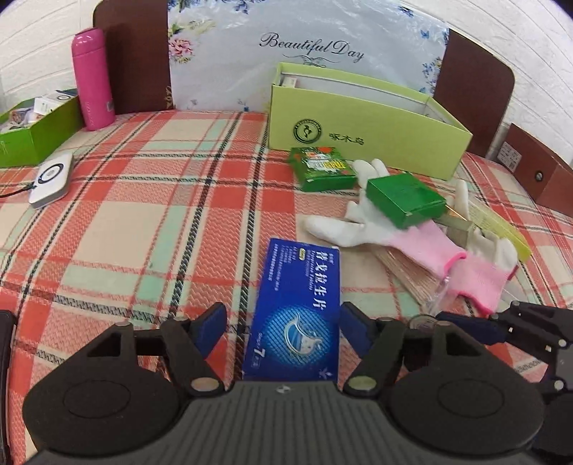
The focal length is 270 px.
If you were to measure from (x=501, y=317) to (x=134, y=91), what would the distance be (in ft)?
1.970

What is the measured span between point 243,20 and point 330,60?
157mm

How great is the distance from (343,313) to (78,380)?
120mm

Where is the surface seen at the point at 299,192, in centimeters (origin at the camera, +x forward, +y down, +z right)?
(27.4, -5.1, 1.7)

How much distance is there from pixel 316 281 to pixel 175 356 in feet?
0.372

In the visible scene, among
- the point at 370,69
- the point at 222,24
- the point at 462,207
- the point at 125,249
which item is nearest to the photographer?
the point at 125,249

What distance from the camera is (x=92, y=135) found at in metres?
0.336

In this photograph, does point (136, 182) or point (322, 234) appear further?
point (136, 182)

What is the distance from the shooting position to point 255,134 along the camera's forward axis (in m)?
0.348

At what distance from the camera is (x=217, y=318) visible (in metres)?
0.122

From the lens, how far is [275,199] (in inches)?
10.37

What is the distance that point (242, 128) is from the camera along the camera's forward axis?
357 mm

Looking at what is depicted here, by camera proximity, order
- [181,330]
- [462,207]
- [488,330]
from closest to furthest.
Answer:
1. [181,330]
2. [488,330]
3. [462,207]

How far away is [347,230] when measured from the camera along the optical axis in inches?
8.73

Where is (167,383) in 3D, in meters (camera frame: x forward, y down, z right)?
(0.058, 0.037, -0.030)

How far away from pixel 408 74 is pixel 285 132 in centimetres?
28.1

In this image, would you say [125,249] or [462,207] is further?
[462,207]

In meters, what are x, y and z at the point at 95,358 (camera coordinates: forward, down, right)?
(0.062, 0.036, -0.058)

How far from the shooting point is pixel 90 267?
0.182 metres

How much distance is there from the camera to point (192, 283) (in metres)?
0.190

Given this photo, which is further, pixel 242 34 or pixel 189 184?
pixel 242 34

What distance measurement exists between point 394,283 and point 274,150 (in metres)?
0.218

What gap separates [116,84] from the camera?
14.34 inches
